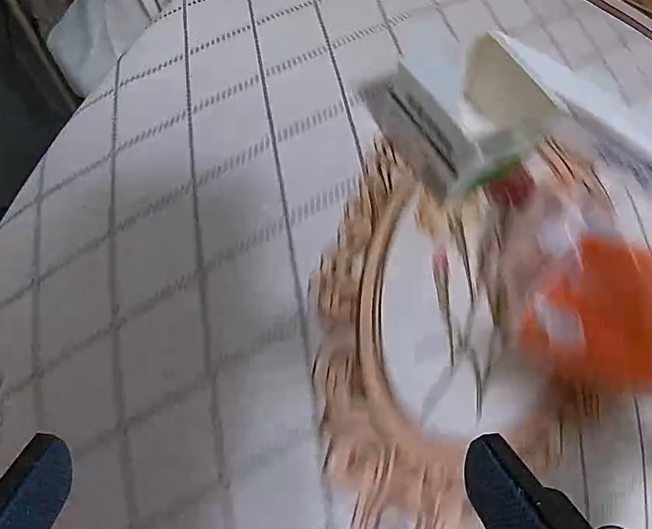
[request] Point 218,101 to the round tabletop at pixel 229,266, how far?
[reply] 12.7 centimetres
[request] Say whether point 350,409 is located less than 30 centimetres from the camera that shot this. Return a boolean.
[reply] True
